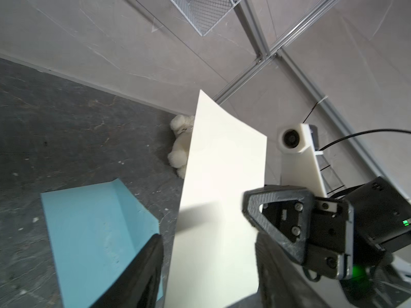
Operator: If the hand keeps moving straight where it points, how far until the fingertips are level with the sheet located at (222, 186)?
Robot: 0.042 m
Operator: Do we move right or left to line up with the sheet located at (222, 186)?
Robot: right
